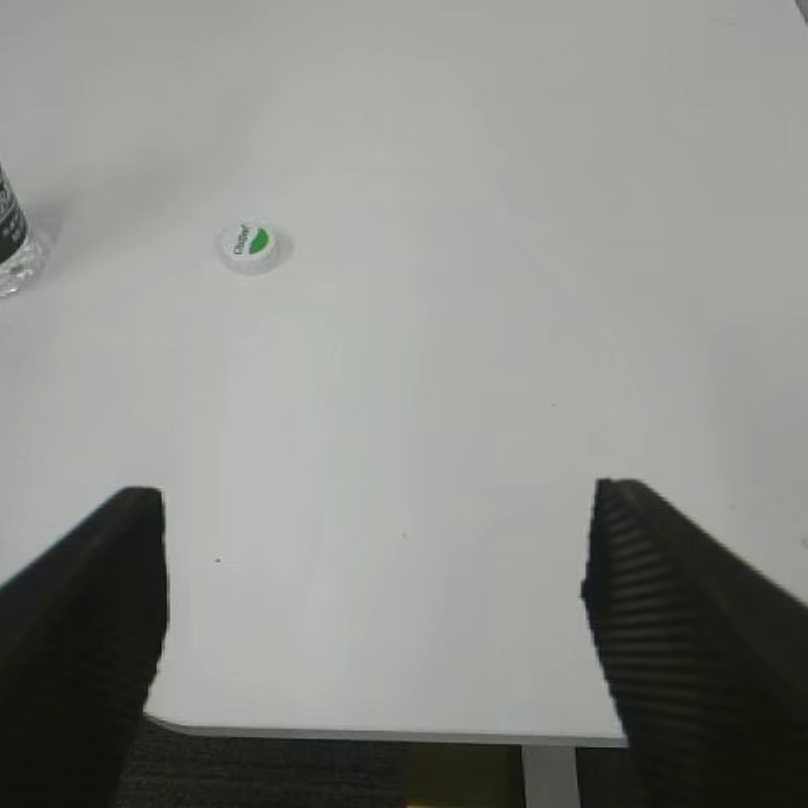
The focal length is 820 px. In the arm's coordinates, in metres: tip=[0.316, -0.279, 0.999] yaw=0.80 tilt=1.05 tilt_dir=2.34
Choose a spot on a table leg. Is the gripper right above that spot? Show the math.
Table leg: pixel (551, 773)
Going straight down, the gripper lands: below the picture
Offset right in the picture ~ 0.097 m
Offset up in the picture ~ 0.023 m
Picture right, in the arm's axes = (cos(yaw), sin(yaw)) = (cos(0.80), sin(0.80)) = (0.697, 0.717)
Picture up, in the arm's axes = (-sin(yaw), cos(yaw)) = (-0.717, 0.697)
Move = offset right * picture right + offset up * picture up = 0.097 * (0.697, 0.717) + 0.023 * (-0.717, 0.697) = (0.051, 0.086) m
New position = tip + move = (0.316, -0.279) + (0.051, 0.086) = (0.367, -0.193) m
Length of the move = sqrt(0.051**2 + 0.086**2) = 0.100 m
Lined up (within 0.02 m)? 0.100 >= 0.02, so no
